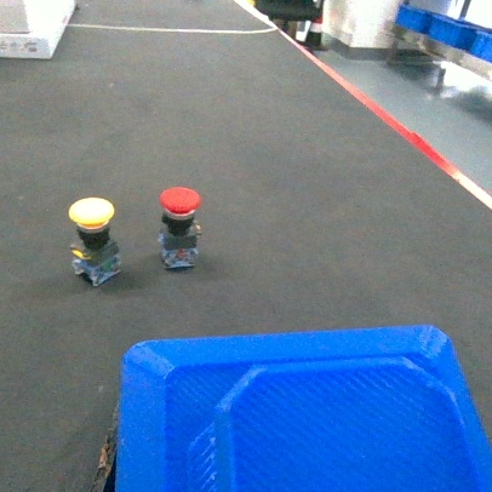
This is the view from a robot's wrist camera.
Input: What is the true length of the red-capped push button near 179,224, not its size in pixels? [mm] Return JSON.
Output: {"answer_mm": 84}
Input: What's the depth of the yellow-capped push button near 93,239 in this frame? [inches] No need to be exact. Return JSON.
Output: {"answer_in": 17}
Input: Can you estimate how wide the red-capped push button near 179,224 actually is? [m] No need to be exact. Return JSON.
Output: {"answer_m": 0.04}
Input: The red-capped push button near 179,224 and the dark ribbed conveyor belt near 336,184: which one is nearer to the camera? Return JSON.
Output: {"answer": "red-capped push button"}
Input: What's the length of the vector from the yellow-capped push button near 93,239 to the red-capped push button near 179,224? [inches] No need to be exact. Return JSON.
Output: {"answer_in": 3}
